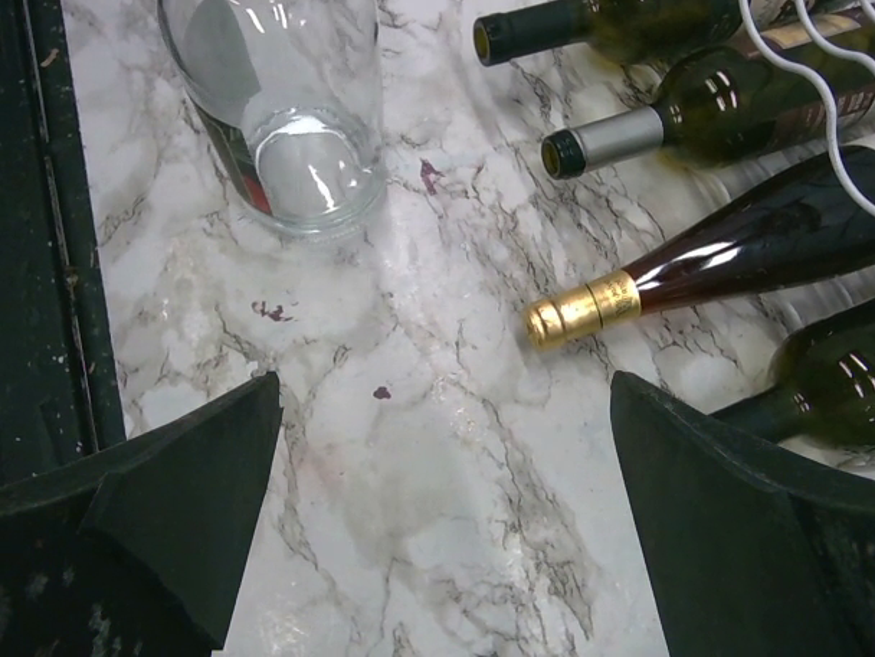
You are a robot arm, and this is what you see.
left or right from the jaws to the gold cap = right
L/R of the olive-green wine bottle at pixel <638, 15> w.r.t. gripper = right
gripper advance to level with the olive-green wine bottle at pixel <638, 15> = 11.5 inches
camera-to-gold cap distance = 12.4 inches
